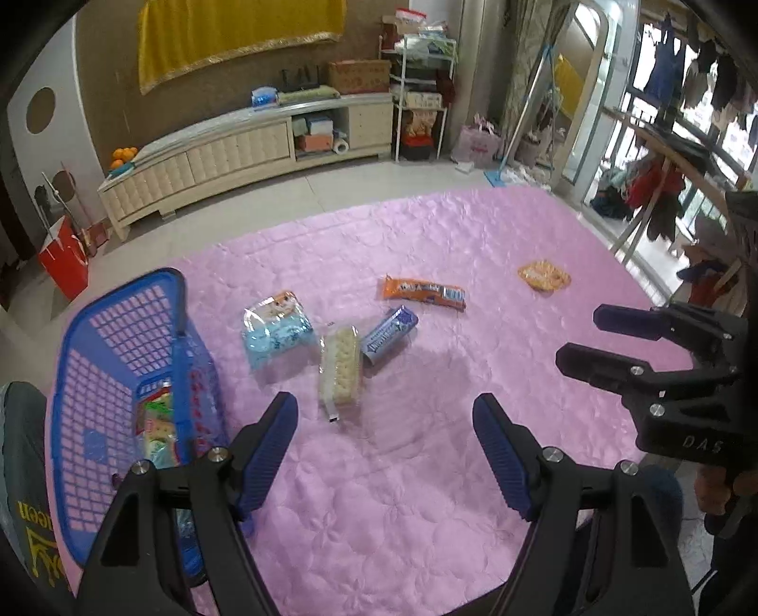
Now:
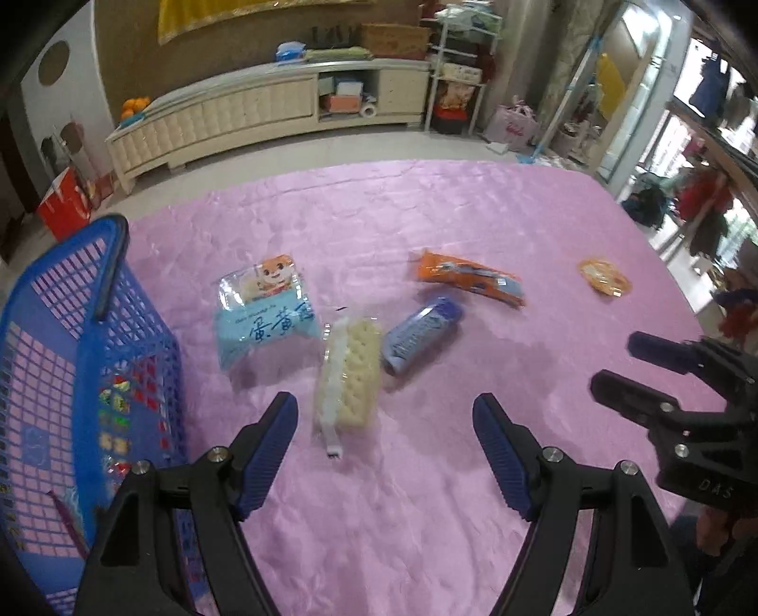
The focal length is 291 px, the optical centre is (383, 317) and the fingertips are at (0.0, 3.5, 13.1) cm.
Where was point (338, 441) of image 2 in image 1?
[336, 410]
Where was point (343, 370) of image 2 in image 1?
[335, 363]
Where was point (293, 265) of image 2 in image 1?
[294, 297]
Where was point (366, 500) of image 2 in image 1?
[360, 452]
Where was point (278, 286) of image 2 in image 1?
[286, 312]
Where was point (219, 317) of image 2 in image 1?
[246, 336]
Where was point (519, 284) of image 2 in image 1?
[462, 293]
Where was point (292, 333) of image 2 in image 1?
[298, 343]
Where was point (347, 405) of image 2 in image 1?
[340, 385]
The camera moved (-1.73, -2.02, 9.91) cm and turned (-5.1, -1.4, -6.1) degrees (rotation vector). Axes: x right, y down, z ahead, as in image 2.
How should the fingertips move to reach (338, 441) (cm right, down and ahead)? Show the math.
In image 1: (336, 410)
Lens distortion: small
Corrected for the turn = (336, 410) rotated by (5.1, 1.4, 6.1) degrees = (336, 377)
Shift in y = 377 − 441 = -64 px
Pixels from centre = 377 − 317 = 60 px
Depth = (focal length × move down − pixels from centre × move ahead) ÷ shift = (291 × (-2.02) − 60 × 9.91) ÷ (-64) = (-587.82 − 594.6) ÷ (-64) = -1182.42 ÷ (-64) = 18.5 cm
Right of the camera ≈ -3.0 cm
Down from the camera ≈ 8.4 cm
Offset = (right, down, depth) − fingertips = (-3.0, 8.4, 18.5) − (0.0, 3.5, 13.1) = (-3.0, 4.9, 5.4) cm
Between the fingers? no
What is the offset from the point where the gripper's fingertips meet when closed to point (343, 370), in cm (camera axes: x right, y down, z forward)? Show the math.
In image 1: (335, 363)
Lens distortion: small
Corrected for the turn = (335, 363) rotated by (5.1, 1.4, 6.1) degrees = (339, 332)
Shift in y = 332 − 370 = -38 px
Pixels from centre = 332 − 317 = 15 px
Depth = (focal length × move down − pixels from centre × move ahead) ÷ shift = (291 × (-2.02) − 15 × 9.91) ÷ (-38) = (-587.82 − 148.65) ÷ (-38) = -736.47 ÷ (-38) = 19.4 cm
Right of the camera = (x − centre x) × depth ÷ focal length = (343 − 383) × 19.4 ÷ 291 = -2.7 cm
Down from the camera = (y − centre y) × depth ÷ focal length = (370 − 317) × 19.4 ÷ 291 = 3.5 cm
Offset = (right, down, depth) − fingertips = (-2.7, 3.5, 19.4) − (0.0, 3.5, 13.1) = (-2.7, 0.0, 6.3) cm
Between the fingers? no
